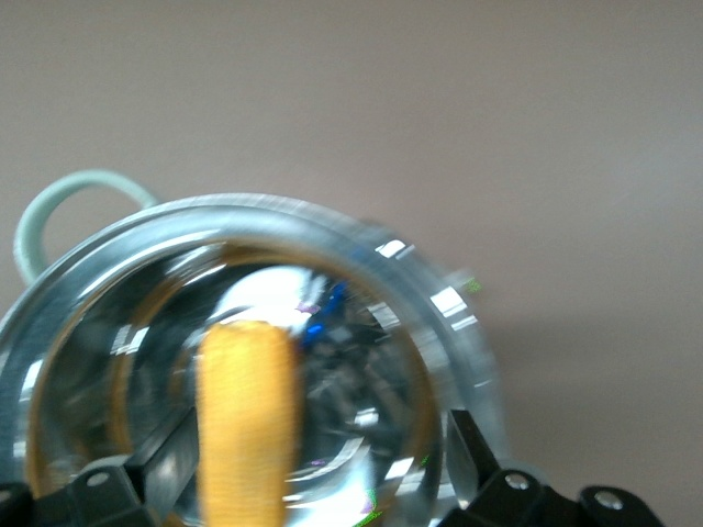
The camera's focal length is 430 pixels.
Input: Estimate depth: pixel [558, 67]. (Unit: centimetres) Digits only.
Output: 32.9
Input: In this picture, how far from the camera is the corn at [247, 416]? (Unit: centimetres) Digits only.
Output: 21.4
Input: Which one's further back, pixel [543, 393] or pixel [455, 342]?
Output: pixel [543, 393]
Input: From the camera, how far is pixel [277, 73]? (Unit: centimetres) Digits only.
Output: 32.9
Input: Let me know the depth of pixel [523, 213]. (Unit: centimetres) Digits only.
Output: 32.6
Input: How far off is pixel [354, 132] from whoever took this picture? (Unit: centimetres) Digits only.
Output: 32.8
